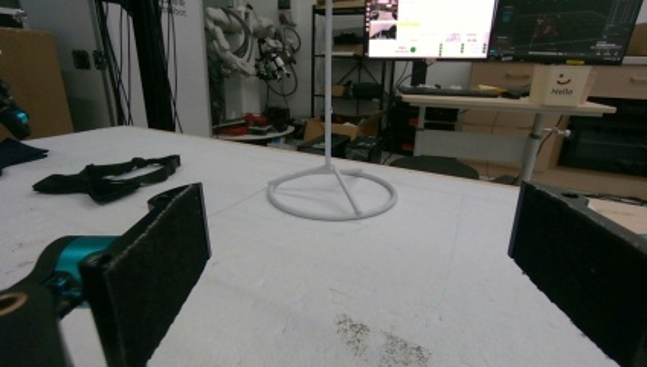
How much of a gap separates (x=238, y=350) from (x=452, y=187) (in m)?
0.302

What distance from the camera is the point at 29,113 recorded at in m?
1.620

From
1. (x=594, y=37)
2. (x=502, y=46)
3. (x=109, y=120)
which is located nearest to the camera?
(x=594, y=37)

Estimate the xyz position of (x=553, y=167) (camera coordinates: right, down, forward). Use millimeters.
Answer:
(1586, -105, 2279)

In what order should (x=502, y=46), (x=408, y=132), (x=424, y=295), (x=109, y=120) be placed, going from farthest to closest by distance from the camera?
(x=408, y=132), (x=109, y=120), (x=502, y=46), (x=424, y=295)

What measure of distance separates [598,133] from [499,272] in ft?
8.264

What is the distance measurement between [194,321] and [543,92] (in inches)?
58.74

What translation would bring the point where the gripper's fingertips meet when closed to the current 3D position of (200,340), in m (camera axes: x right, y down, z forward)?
(-0.072, 0.074, 0.056)

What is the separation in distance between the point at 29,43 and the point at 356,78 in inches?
100.77

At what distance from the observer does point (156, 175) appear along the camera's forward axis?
0.371 meters

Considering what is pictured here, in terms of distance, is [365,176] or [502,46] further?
[502,46]

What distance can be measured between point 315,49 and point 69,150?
10.431 ft

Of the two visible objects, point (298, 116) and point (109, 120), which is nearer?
point (109, 120)

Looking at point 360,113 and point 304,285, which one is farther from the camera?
point 360,113

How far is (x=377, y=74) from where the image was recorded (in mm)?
3283

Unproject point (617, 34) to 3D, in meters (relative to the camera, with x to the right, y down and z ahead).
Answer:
(1.240, -0.626, 1.396)

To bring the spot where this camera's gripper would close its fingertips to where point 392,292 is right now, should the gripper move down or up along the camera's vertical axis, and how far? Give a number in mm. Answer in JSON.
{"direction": "down", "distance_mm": 63}

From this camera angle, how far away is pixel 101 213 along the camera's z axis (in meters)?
0.300

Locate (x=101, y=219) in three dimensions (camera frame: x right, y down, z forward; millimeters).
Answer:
(-195, 32, 289)

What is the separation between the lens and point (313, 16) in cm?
318.7

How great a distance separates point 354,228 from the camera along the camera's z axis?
0.937 feet

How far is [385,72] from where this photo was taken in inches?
123.11

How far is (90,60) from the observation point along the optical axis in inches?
76.46

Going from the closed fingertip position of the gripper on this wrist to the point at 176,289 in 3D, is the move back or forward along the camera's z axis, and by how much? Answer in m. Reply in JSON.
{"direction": "back", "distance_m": 0.034}

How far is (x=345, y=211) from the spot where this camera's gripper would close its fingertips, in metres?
0.205

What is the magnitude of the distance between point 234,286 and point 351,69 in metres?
3.415

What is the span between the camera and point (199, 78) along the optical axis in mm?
2486
